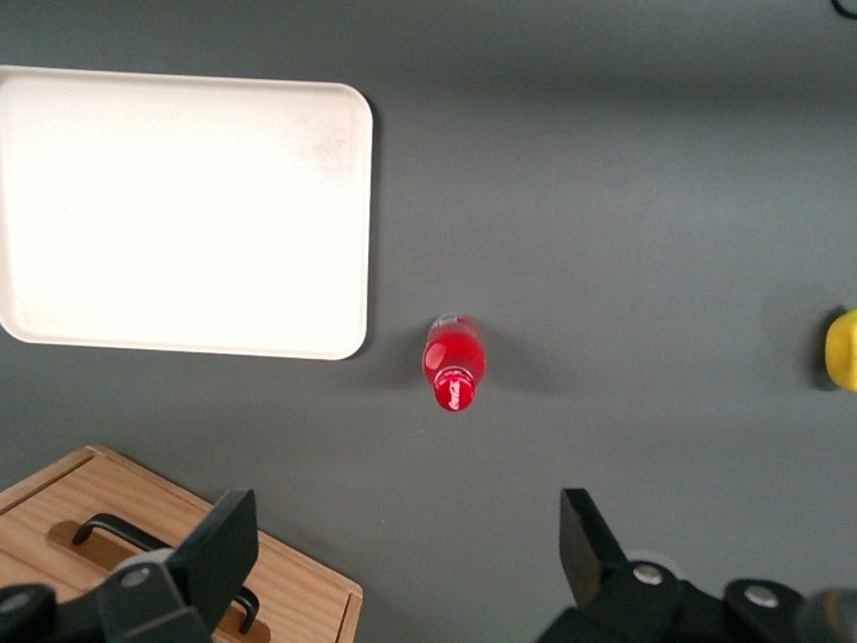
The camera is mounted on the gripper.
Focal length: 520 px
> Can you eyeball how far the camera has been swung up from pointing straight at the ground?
~10°
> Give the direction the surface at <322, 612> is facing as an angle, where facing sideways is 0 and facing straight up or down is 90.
~1°
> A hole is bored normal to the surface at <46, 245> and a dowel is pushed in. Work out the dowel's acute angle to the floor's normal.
~0°
